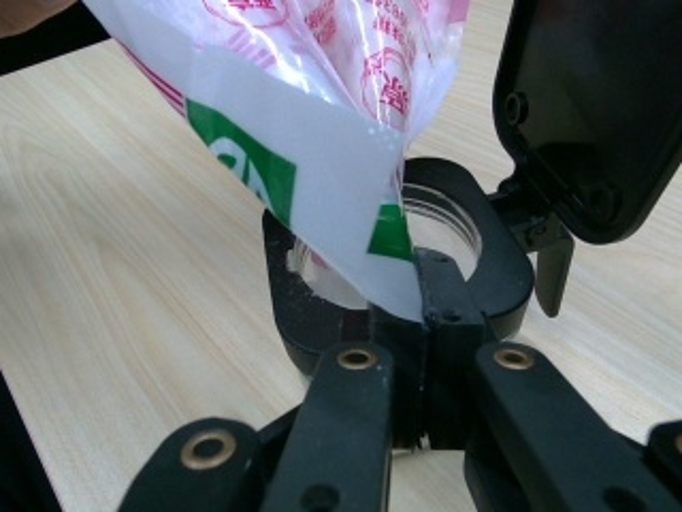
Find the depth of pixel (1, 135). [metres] ~0.38 m
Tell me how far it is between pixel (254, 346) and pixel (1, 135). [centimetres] ~31 cm
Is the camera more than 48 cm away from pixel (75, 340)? no
